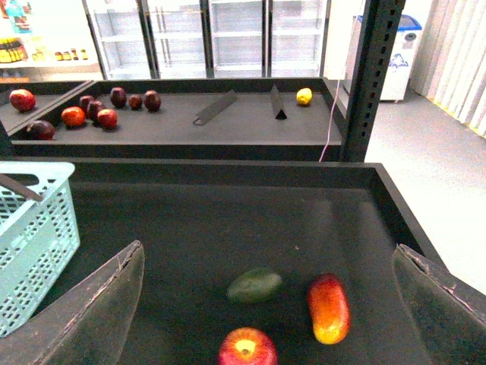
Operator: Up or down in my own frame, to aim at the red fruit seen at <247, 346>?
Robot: down
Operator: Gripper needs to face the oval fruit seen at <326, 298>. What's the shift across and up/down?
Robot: right: 123 mm; down: 320 mm
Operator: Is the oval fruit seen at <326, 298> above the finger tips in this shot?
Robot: no
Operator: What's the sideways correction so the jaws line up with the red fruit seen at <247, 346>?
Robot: left: 3 mm
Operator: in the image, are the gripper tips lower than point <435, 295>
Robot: no
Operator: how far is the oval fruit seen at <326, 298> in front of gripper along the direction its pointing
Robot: ~246 mm
